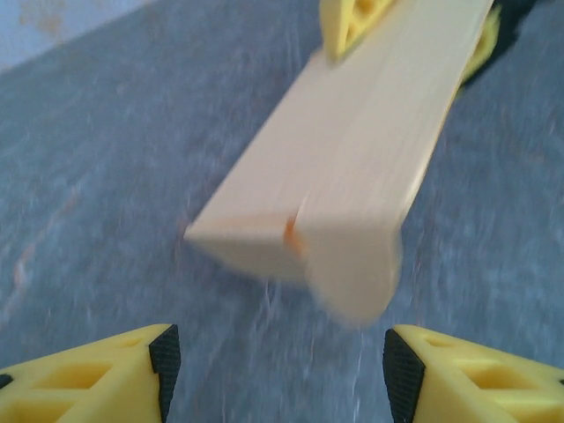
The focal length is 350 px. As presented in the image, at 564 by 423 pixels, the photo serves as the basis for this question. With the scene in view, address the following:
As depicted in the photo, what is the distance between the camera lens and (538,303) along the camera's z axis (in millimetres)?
205

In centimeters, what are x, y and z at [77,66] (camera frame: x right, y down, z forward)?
(-23.6, -17.1, 40.3)

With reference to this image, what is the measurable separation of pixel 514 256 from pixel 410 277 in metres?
0.072

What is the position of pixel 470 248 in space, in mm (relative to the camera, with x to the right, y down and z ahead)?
(129, 24, 231)

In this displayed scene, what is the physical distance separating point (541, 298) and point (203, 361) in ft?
0.670

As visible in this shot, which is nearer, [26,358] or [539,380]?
[539,380]

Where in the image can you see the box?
(352, 168)

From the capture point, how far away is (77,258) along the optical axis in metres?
0.240

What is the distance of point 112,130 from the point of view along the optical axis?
32.6 cm

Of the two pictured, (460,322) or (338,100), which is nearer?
(338,100)

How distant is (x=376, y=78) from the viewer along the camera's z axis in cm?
13.9

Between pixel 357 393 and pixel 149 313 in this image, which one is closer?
pixel 357 393

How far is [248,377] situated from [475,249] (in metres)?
0.167

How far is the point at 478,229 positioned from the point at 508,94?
0.178m

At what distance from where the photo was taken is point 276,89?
35.6 cm

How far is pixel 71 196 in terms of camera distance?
0.276 meters

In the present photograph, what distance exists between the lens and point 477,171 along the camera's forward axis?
0.896 feet

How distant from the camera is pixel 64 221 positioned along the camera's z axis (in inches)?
10.25
